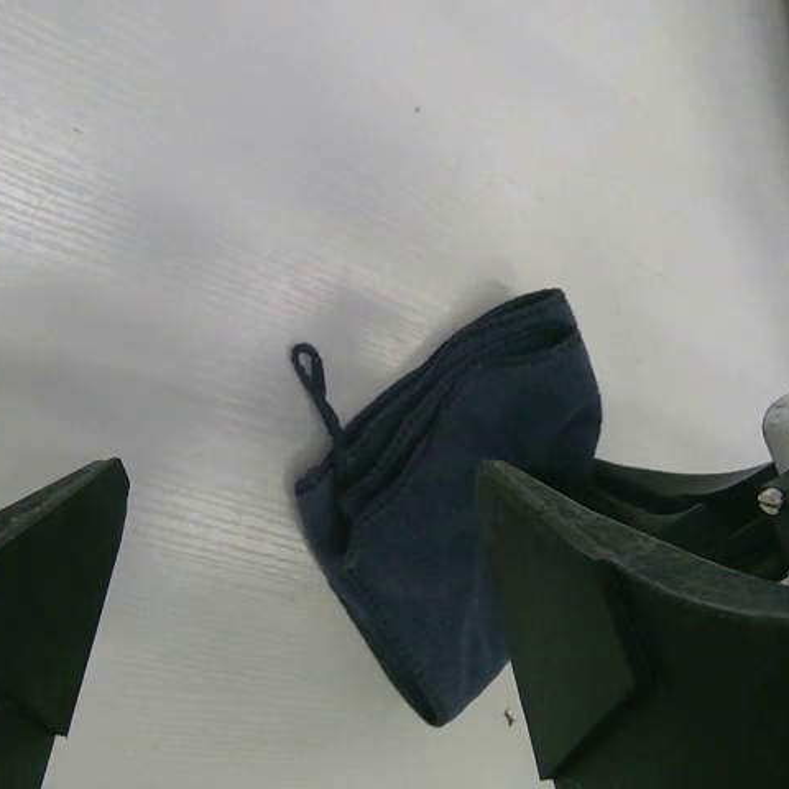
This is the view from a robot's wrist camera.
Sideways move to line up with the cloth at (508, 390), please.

85 mm to the right.

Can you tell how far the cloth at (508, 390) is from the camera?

Approx. 276 mm.

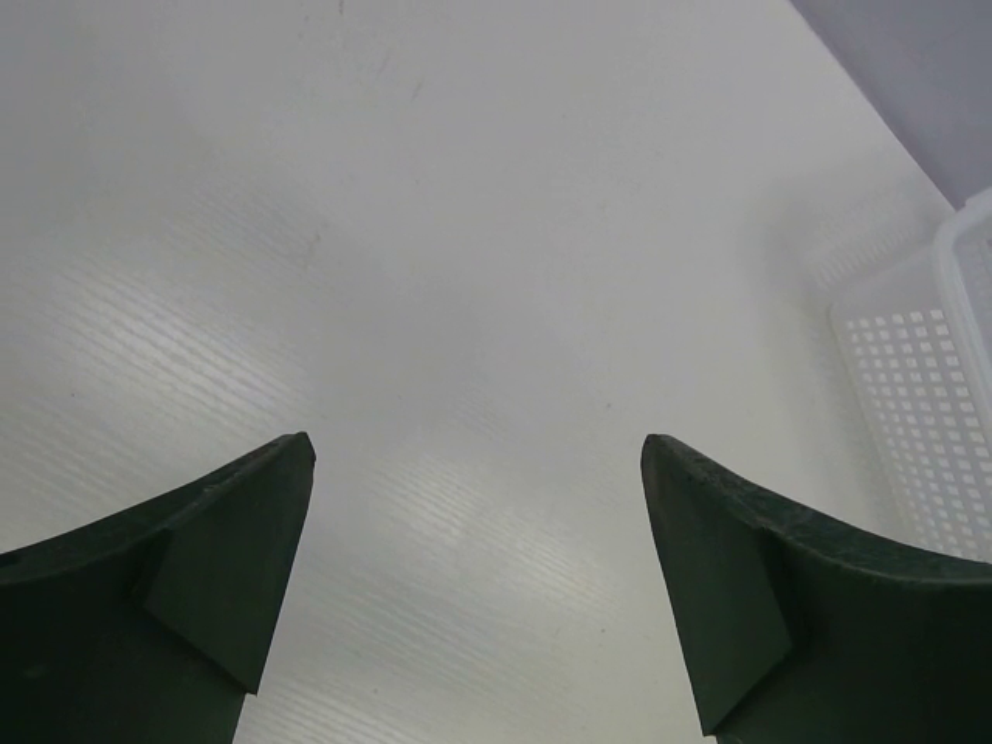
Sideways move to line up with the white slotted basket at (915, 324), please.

275 mm to the right.

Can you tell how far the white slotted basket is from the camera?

Approx. 388 mm.

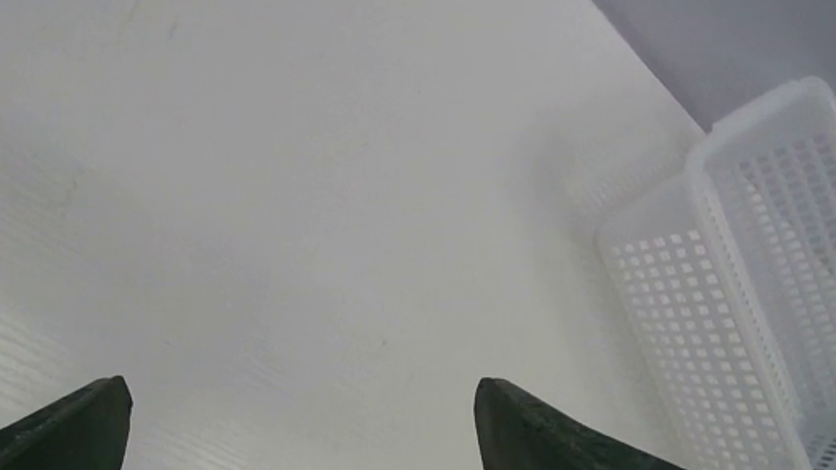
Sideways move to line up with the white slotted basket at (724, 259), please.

252 mm to the right.

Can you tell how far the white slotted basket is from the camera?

Approx. 390 mm.

